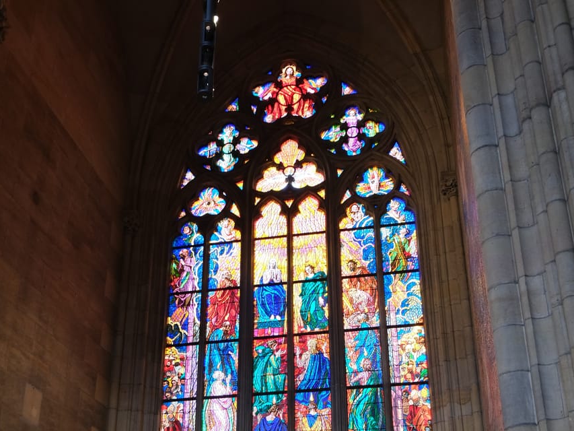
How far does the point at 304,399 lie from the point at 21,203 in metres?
4.42

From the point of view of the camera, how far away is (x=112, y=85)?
1378 centimetres

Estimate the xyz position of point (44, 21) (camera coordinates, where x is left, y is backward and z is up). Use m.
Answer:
(3.03, -11.62, 2.43)

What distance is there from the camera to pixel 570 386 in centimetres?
627

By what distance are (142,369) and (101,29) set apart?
4.95 metres

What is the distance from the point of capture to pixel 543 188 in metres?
6.96

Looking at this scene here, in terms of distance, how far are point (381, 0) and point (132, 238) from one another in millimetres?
5050

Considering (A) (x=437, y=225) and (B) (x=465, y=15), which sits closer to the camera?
(B) (x=465, y=15)

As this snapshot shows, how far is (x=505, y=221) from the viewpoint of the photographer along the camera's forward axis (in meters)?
7.24

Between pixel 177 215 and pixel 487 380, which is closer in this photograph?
pixel 487 380

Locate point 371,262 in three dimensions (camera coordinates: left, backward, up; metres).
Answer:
(-1.19, -13.00, -0.65)

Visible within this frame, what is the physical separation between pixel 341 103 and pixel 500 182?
23.6 feet

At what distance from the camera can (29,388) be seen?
1022 centimetres

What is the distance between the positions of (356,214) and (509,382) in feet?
22.8

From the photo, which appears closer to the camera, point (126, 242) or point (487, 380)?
point (487, 380)

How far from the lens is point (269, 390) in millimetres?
12336

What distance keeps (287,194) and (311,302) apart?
71.8 inches

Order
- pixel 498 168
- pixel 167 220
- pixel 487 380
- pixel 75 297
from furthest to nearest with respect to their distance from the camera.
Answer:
pixel 167 220
pixel 75 297
pixel 487 380
pixel 498 168

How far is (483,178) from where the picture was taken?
24.6ft

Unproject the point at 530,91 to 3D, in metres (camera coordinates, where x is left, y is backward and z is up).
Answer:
(-1.92, -7.34, 0.98)

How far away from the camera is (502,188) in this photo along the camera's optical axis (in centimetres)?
738

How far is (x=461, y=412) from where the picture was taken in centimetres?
1109

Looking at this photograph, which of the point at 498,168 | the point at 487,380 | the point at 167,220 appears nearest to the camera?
the point at 498,168
